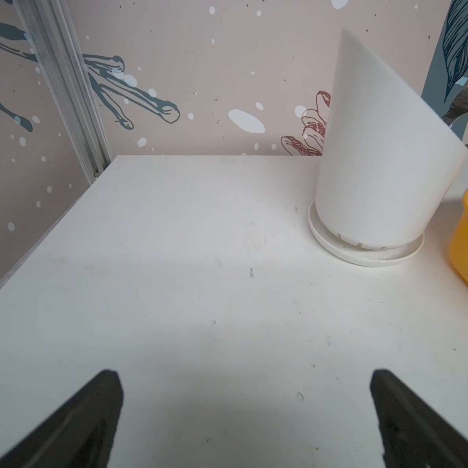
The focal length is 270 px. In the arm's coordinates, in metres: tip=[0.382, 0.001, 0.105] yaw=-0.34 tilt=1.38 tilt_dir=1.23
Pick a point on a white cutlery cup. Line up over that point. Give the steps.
White cutlery cup: at (394, 156)
Going straight down, the gripper lands at: (250, 463)
Gap right in the picture ≈ 0.105 m
Gap up in the picture ≈ 0.136 m
Picture right, in the arm's axes = (cos(yaw), sin(yaw)) = (cos(-0.34), sin(-0.34)) = (0.943, -0.333)
Picture up, in the arm's axes = (-sin(yaw), cos(yaw)) = (0.333, 0.943)
Move = gap right × picture right + gap up × picture up = 0.105 × (0.943, -0.333) + 0.136 × (0.333, 0.943) = (0.144, 0.093) m
Goal = tip + move = (0.382, 0.001) + (0.144, 0.093) = (0.526, 0.094) m
Distance to move = √(0.144² + 0.093²) = 0.171 m
Lined up to begin with (within 0.02 m)? 0.171 ≥ 0.02, so no
